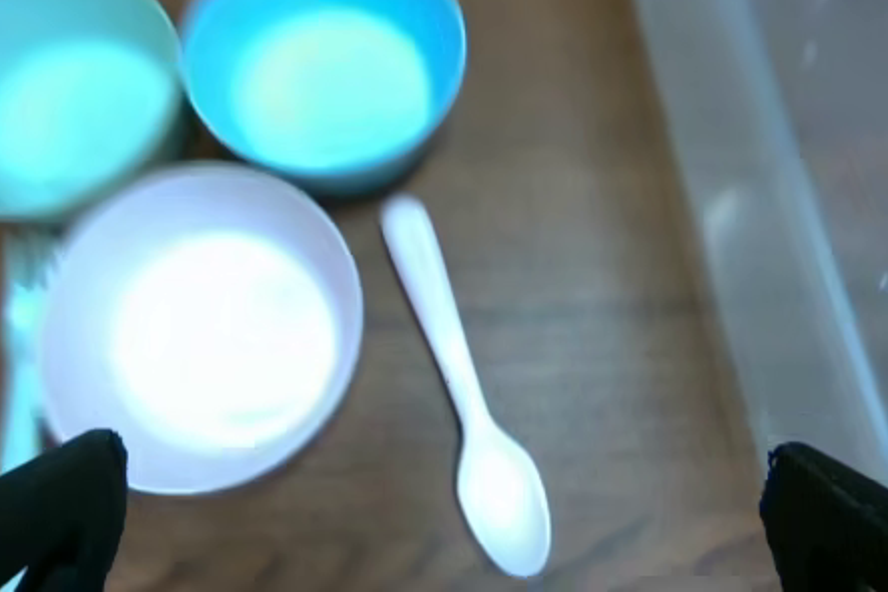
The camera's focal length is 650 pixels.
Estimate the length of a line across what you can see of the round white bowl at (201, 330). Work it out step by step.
Physical size ≈ 12.1 cm
Edges: (200, 165), (200, 492)
Size in the image = 492 − 165 = 327 px
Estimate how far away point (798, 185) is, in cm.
20.1
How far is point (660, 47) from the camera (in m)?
0.32
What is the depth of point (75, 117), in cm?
30.9
